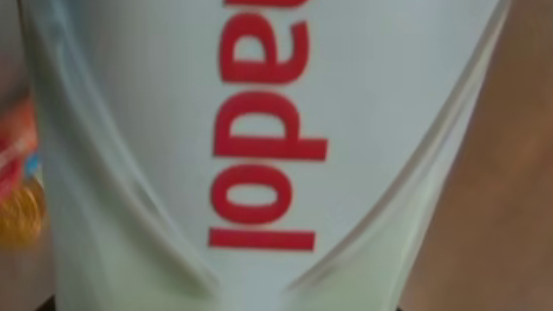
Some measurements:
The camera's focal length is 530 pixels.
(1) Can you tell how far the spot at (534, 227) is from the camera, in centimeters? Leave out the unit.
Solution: 30.0
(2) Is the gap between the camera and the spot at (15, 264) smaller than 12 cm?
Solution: No
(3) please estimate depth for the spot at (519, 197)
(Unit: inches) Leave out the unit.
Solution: 11.5
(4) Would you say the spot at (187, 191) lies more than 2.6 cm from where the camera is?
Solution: Yes
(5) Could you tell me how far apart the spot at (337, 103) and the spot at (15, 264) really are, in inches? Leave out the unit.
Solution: 11.6
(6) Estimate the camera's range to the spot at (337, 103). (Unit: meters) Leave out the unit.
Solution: 0.061
